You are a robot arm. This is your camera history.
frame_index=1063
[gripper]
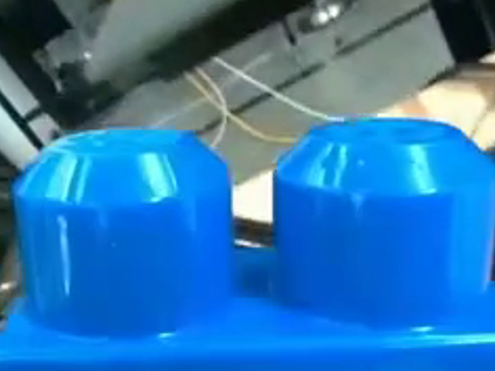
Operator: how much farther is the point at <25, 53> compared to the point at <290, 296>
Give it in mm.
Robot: ~3039 mm.
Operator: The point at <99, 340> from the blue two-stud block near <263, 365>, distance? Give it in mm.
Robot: ~19 mm.
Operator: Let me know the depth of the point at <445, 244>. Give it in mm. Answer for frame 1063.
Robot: ~76 mm.
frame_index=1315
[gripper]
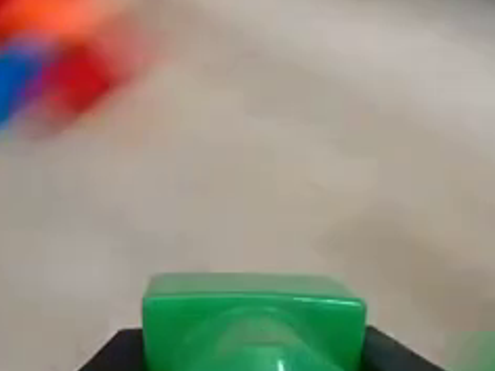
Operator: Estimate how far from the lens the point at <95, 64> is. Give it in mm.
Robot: ~406 mm.
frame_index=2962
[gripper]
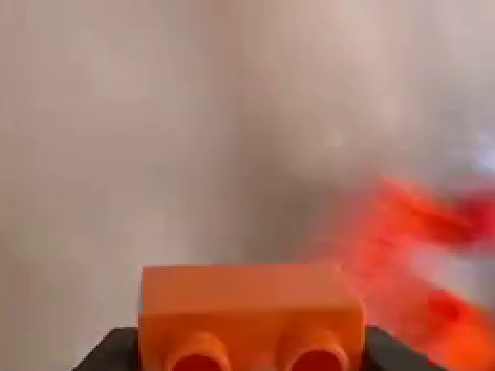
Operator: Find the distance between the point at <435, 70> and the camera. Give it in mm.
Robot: ~312 mm.
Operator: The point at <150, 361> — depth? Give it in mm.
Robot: ~88 mm.
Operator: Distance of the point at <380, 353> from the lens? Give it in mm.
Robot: ~94 mm.
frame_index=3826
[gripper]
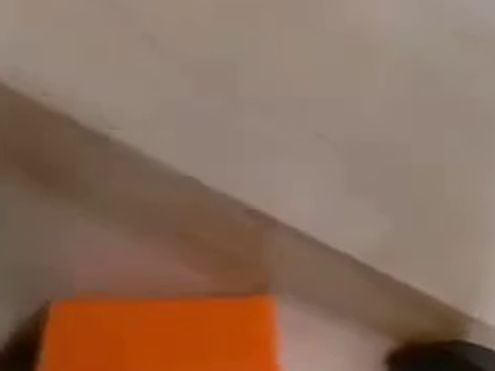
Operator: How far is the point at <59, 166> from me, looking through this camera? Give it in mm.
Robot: ~72 mm.
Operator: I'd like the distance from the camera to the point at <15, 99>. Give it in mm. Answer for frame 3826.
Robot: ~66 mm.
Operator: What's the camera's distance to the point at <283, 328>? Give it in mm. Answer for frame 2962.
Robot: ~90 mm.
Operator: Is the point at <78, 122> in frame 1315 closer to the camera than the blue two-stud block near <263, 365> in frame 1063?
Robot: No.
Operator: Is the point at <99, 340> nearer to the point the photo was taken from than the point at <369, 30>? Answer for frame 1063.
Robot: Yes.
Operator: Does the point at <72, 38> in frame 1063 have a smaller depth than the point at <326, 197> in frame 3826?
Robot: No.
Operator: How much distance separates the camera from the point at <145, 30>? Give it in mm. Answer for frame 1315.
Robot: ~420 mm.
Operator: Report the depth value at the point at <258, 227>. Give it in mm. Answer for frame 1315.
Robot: ~324 mm.
